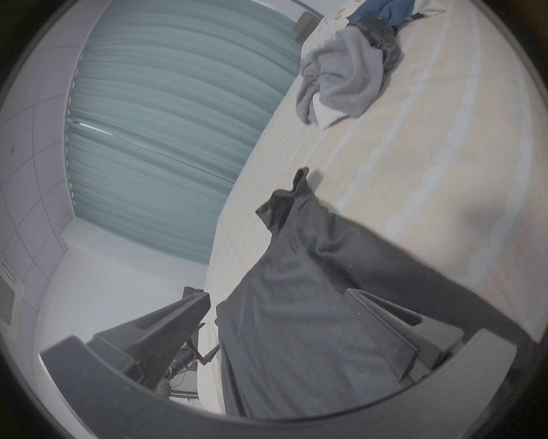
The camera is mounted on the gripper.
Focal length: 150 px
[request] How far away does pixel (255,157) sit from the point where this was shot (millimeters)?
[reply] 836 millimeters
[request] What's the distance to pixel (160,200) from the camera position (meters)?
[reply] 1.500 meters
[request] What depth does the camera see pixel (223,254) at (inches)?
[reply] 26.1 inches
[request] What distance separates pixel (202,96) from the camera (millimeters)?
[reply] 965 millimeters
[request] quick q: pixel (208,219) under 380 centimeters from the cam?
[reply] yes
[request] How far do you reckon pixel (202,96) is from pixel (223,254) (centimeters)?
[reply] 131.9 centimeters
